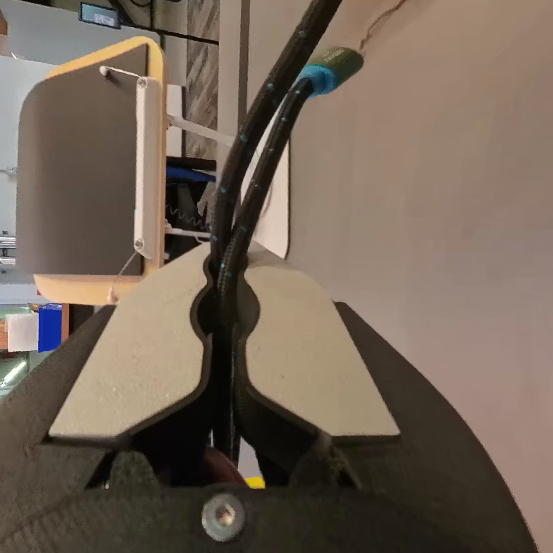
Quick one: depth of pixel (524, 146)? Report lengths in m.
0.206 m
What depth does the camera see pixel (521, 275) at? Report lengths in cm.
20.7 cm
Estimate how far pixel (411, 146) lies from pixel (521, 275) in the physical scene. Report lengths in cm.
11.9 cm
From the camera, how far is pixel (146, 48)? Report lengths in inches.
16.1 in
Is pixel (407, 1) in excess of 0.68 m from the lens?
no
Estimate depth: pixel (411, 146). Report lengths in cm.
27.2 cm
